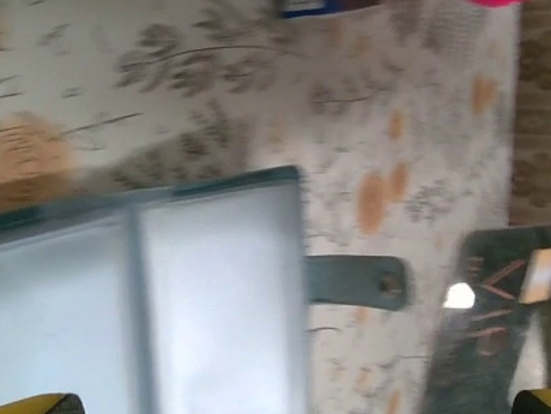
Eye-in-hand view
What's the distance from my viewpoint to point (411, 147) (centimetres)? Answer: around 37.5cm
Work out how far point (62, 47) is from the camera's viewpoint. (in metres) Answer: around 0.158m
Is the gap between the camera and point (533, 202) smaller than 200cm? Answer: yes
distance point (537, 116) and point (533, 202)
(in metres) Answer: around 0.104m
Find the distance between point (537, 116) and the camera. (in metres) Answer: around 0.643m
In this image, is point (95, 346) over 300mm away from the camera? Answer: no
